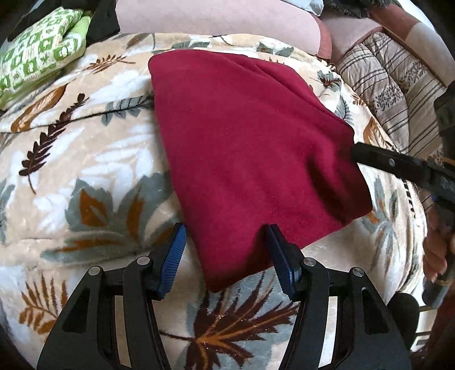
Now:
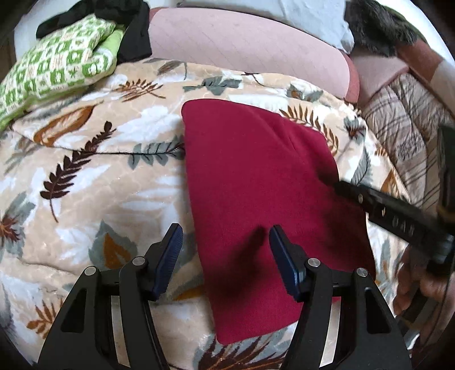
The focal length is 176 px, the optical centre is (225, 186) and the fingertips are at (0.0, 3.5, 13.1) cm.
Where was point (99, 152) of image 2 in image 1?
[73, 119]
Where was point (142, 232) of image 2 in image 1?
[116, 180]
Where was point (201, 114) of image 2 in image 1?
[167, 64]
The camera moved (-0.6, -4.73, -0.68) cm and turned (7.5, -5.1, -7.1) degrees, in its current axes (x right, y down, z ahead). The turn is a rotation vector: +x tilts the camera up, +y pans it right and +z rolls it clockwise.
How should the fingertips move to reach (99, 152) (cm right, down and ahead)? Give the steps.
Match in image 1: (73, 119)
Lens distortion: too large to triangulate
Depth by eye ~ 20.1 cm
Right of the camera ~ -18.0 cm
Down from the camera ~ -5.0 cm
Offset = (right, down, depth) - fingertips = (-18.0, -5.0, 20.1) - (0.0, 3.5, 13.1) = (-18.0, -8.5, 7.0) cm
Would closing now pinch that exact spot? no
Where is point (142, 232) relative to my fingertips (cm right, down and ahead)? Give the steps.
Match in image 1: (116, 180)
Lens distortion: too large to triangulate
Depth by eye ~ 16.7 cm
Right of the camera ~ -8.7 cm
Down from the camera ~ 4.9 cm
Offset = (right, down, depth) - fingertips = (-8.7, 4.9, 16.7) - (0.0, 3.5, 13.1) = (-8.7, 1.4, 3.6) cm
Would closing now pinch that exact spot? no
